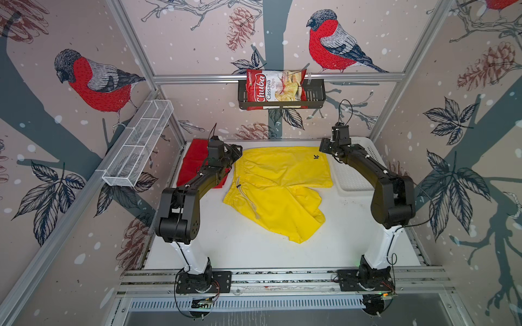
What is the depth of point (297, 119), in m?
1.201
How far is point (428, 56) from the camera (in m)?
0.863
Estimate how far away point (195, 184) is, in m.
0.578
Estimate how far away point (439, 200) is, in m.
0.789
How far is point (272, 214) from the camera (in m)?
0.913
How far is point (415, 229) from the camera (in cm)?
92.2
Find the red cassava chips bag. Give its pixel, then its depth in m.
(263, 86), 0.907 m
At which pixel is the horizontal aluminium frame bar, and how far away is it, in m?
(353, 76), 0.960 m
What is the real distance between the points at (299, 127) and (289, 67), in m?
0.389
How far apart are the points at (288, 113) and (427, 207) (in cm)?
80.0
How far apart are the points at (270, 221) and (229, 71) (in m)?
0.727
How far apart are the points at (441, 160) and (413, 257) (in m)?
0.406
